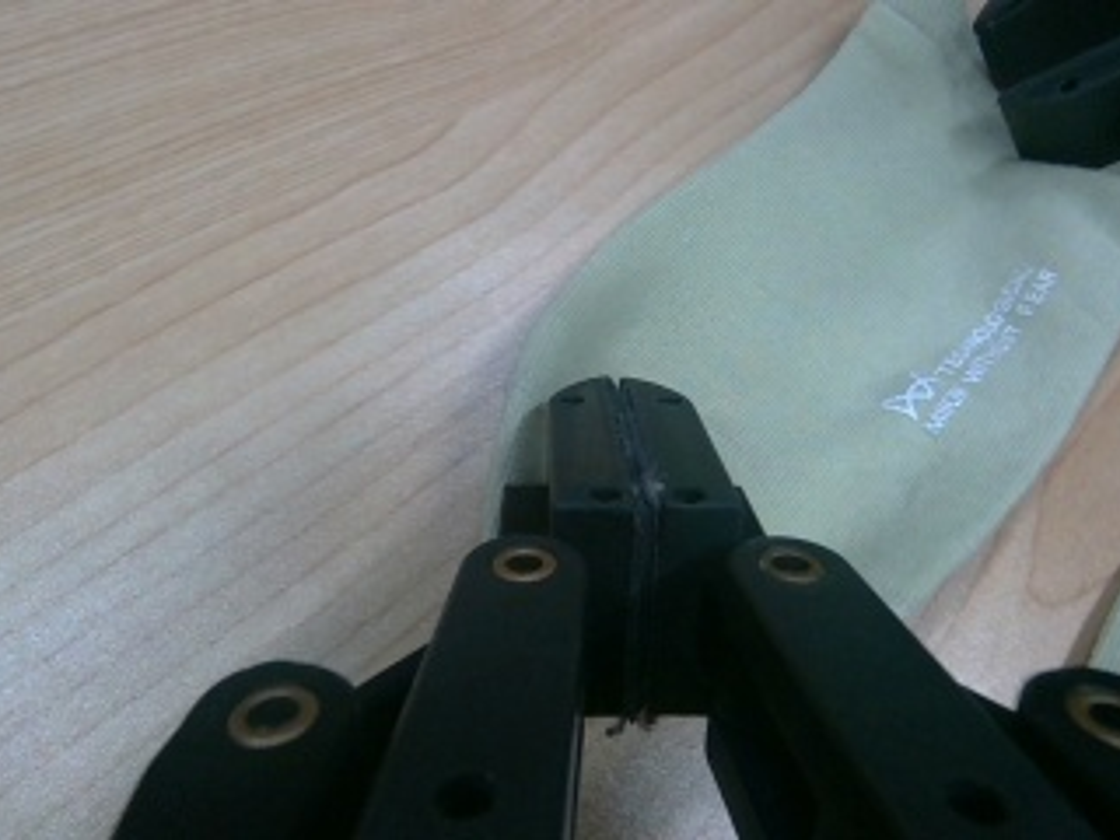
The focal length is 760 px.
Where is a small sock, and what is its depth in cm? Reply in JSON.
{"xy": [880, 281], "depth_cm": 13.8}
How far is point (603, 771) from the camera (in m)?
0.10
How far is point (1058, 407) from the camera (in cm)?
12.9
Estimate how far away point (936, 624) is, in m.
0.11
